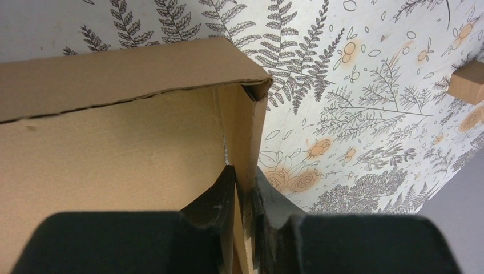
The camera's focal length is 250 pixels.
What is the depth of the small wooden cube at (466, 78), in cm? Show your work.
True size: about 3.3 cm
Edge pixels: (466, 65), (466, 101)
Apparent size = 101 - 65 = 36 px
Depth = focal length * true size / apparent size = 250 * 3.3 / 36 = 22.9 cm
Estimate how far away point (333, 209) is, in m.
0.29
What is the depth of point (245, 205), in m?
0.12
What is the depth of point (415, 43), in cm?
18.1
